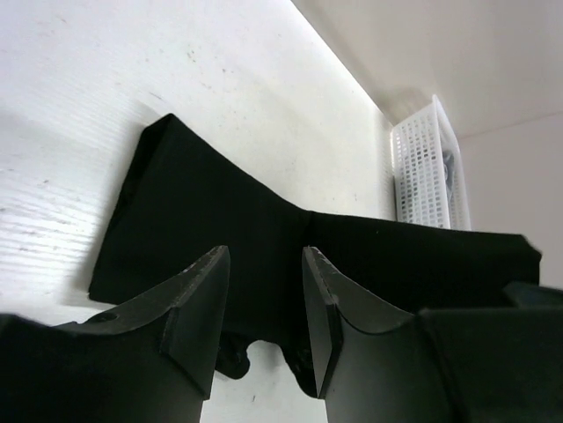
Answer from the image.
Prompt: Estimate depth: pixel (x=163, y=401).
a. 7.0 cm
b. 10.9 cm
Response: a

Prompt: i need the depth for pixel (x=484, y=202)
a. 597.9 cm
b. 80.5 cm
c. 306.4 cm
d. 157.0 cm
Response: b

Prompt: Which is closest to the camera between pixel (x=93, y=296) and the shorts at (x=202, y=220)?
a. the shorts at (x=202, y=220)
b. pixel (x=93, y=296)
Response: b

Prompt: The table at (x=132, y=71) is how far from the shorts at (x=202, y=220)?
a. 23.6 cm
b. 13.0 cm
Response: b

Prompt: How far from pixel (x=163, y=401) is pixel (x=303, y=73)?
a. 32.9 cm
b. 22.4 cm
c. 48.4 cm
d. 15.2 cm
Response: c

